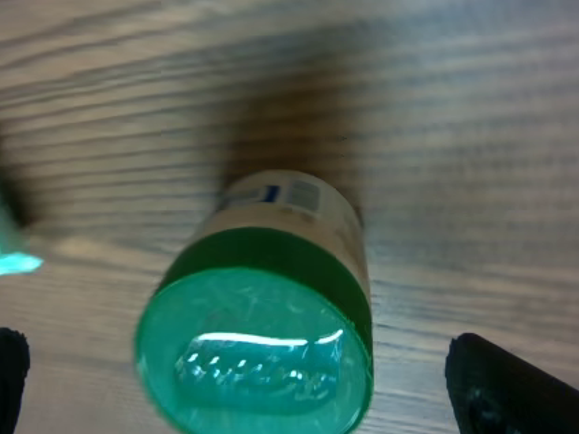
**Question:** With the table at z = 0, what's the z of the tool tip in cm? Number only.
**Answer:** 10.2

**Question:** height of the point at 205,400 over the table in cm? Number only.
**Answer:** 8.6

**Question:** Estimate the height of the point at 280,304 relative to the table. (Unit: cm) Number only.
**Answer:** 8.3

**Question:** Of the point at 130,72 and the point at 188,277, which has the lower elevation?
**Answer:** point at 130,72

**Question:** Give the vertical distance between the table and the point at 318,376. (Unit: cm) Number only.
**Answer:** 8.5

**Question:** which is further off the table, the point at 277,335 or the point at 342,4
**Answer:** point at 277,335

